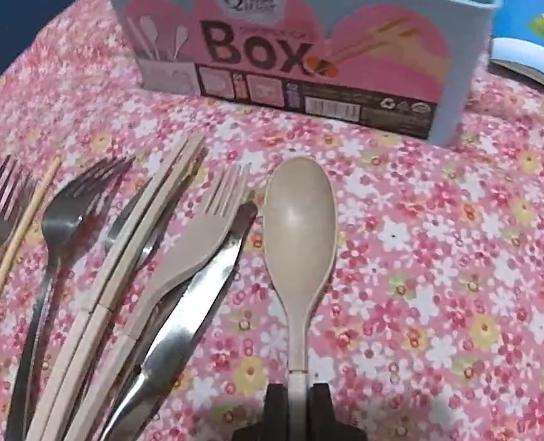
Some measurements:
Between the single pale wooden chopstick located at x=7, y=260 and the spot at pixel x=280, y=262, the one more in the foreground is the spot at pixel x=280, y=262.
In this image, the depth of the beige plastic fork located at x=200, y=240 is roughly 149 mm.
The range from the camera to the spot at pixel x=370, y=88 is 161 mm.
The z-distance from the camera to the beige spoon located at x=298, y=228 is 142 mm.
